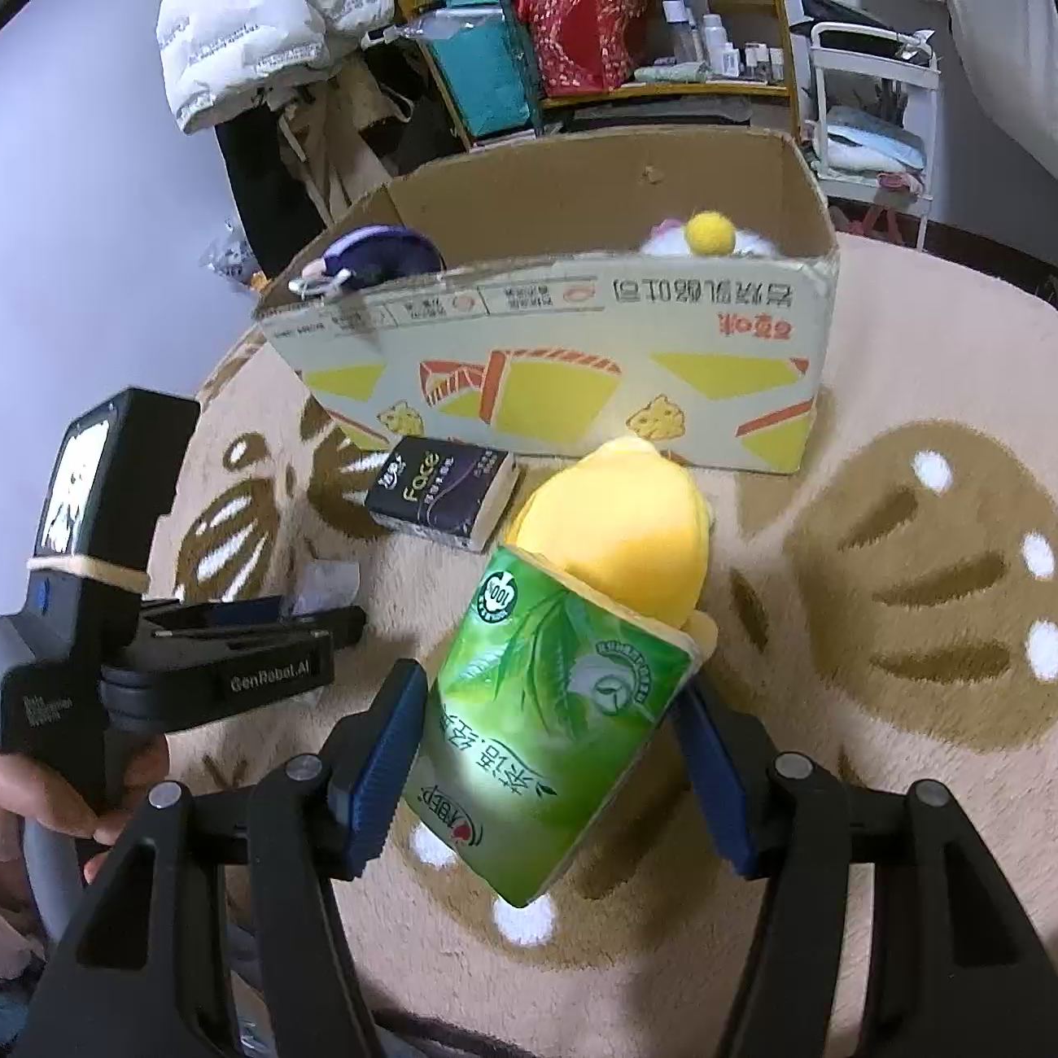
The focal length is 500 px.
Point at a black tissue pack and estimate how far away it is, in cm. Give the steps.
Pixel: (439, 487)
Edges: (428, 538), (454, 443)
Size in pixels = sqrt((454 - 428)^2 + (538 - 443)^2) = 98 px
Physical size: about 4.7 cm
Depth = focal length * physical size / size in pixels = 500 * 4.7 / 98 = 24.0 cm
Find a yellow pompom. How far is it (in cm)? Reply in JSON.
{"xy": [704, 232], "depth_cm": 12.7}
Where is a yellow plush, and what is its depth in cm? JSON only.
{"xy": [622, 530], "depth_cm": 17.0}
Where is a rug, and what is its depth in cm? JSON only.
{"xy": [957, 570], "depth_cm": 16.1}
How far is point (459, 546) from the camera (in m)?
0.23
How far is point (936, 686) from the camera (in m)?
0.14
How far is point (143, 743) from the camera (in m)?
0.11
